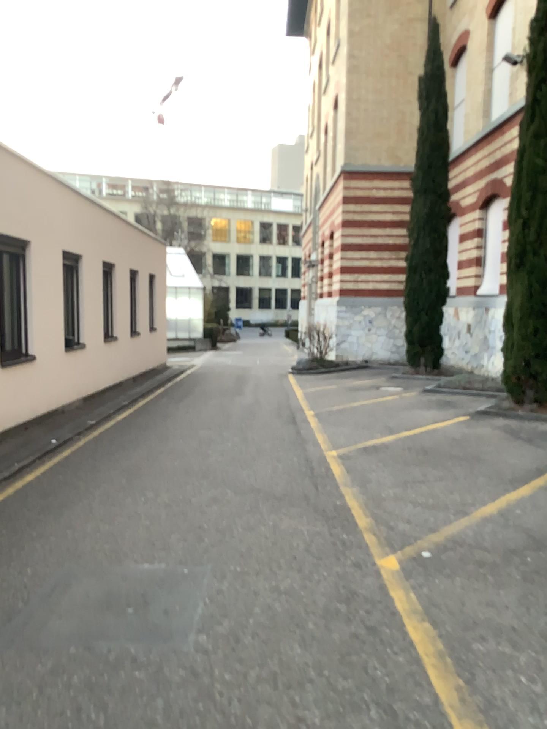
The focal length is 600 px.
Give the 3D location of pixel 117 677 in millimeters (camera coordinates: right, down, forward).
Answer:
(-707, 1460, 2713)

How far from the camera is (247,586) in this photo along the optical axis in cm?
364

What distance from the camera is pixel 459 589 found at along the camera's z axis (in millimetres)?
3561

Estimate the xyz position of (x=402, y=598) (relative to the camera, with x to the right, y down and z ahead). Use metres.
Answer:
(0.75, 1.40, 3.45)

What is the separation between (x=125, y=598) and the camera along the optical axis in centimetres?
349

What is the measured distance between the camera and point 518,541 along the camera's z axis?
425 cm

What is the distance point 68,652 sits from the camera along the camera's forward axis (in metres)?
2.92

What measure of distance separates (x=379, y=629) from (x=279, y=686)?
687 mm

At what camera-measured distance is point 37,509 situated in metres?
4.86

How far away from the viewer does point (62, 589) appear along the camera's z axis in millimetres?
3600

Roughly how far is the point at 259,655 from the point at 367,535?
64.6 inches

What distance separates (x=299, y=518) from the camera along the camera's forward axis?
15.6 ft

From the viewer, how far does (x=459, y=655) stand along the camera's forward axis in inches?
113

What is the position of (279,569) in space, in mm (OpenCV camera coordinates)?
(45, 1387, 3885)
